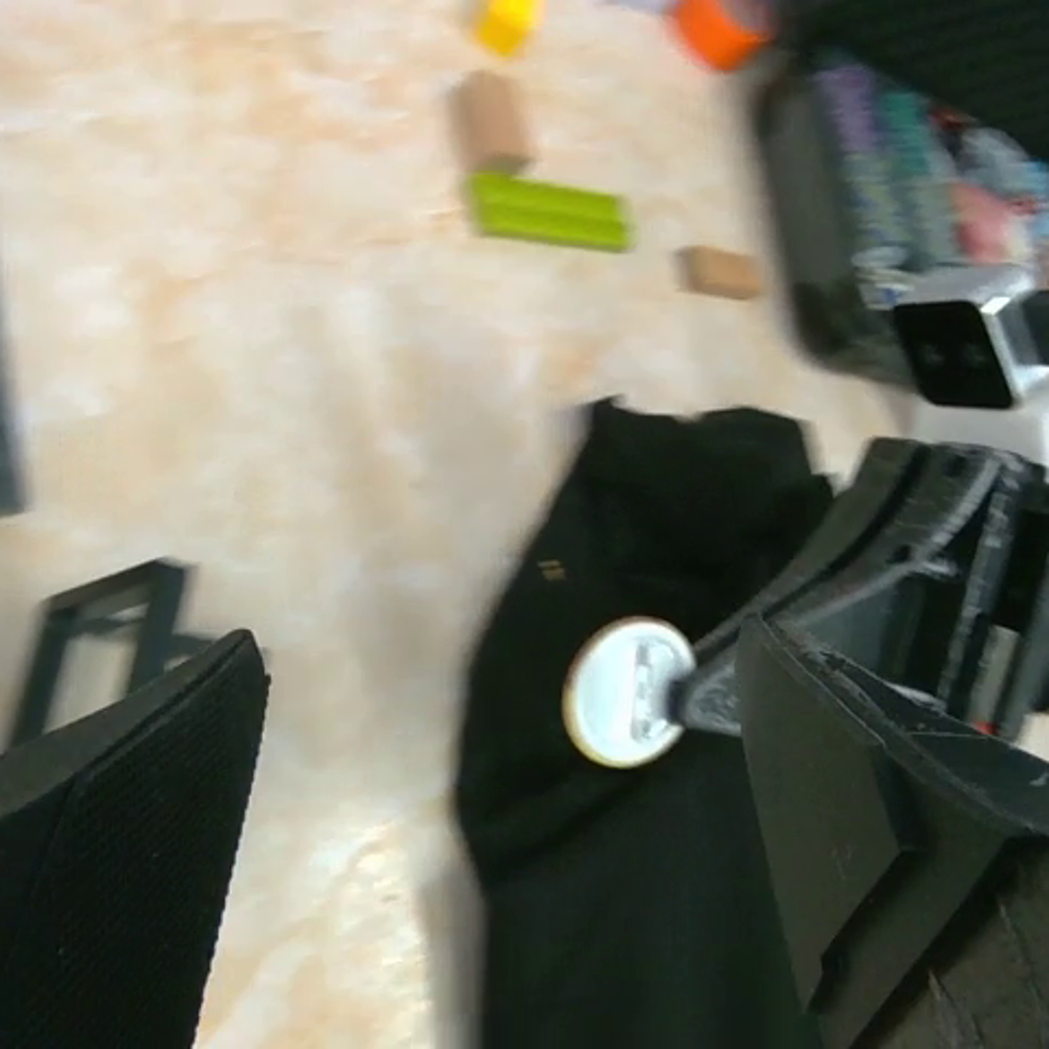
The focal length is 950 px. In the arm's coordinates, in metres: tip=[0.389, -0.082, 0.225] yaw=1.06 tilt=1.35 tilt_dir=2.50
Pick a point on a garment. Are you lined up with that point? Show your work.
Garment: at (634, 940)
Where the gripper would land if it went straight down: (202, 816)
Gap right in the image ≈ 0.153 m
Gap up in the image ≈ -0.037 m
Image right, in the arm's axes = (cos(yaw), sin(yaw)) = (cos(1.06), sin(1.06)) = (0.489, 0.872)
Image up, in the arm's axes = (-sin(yaw), cos(yaw)) = (-0.872, 0.489)
Move = gap right × image right + gap up × image up = 0.153 × (0.489, 0.872) + (-0.037) × (-0.872, 0.489) = (0.107, 0.115) m
New position = tip + move = (0.389, -0.082) + (0.107, 0.115) = (0.496, 0.033) m
Length of the move = √(0.107² + 0.115²) = 0.157 m
Lined up (within 0.02 m)? 0.157 ≥ 0.02, so no
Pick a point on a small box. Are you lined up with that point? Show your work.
Small box: at (717, 272)
Where the gripper would land if it went straight down: (202, 816)
Gap right in the image ≈ 0.247 m
Gap up in the image ≈ 0.318 m
Image right, in the arm's axes = (cos(yaw), sin(yaw)) = (cos(1.06), sin(1.06)) = (0.489, 0.872)
Image up, in the arm's axes = (-sin(yaw), cos(yaw)) = (-0.872, 0.489)
Move = gap right × image right + gap up × image up = 0.247 × (0.489, 0.872) + 0.318 × (-0.872, 0.489) = (-0.157, 0.371) m
New position = tip + move = (0.389, -0.082) + (-0.157, 0.371) = (0.232, 0.289) m
Length of the move = √((-0.157)² + 0.371²) = 0.403 m
Lined up (within 0.02 m)? 0.403 ≥ 0.02, so no
